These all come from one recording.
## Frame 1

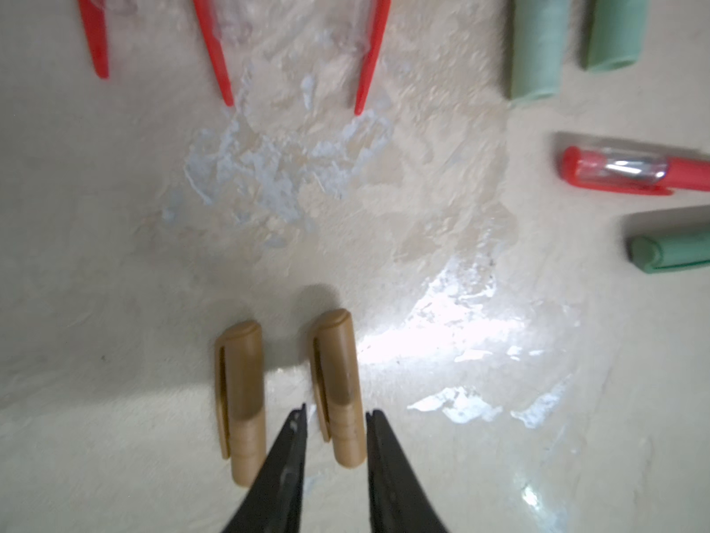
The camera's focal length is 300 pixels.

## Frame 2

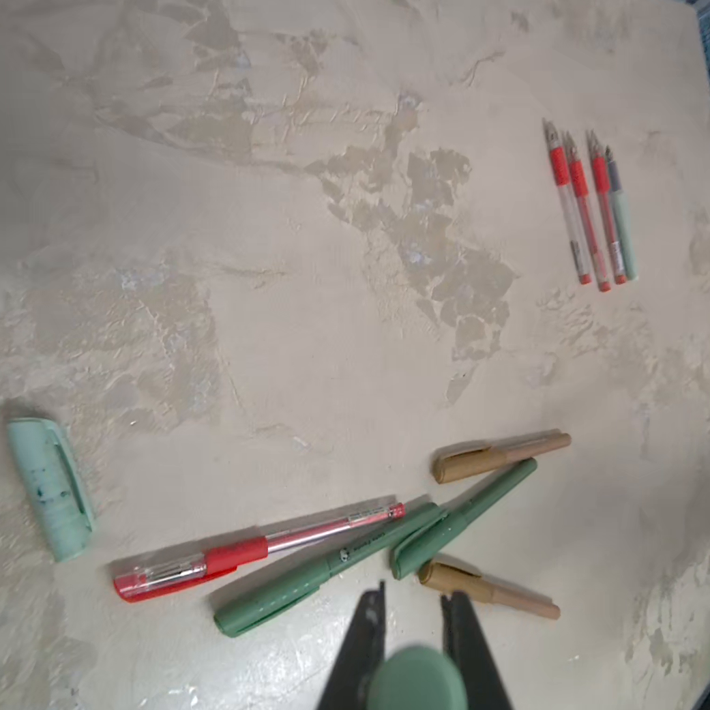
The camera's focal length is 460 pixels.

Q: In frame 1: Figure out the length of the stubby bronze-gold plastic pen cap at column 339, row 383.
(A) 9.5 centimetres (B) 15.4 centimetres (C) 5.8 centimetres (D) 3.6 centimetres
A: (C) 5.8 centimetres
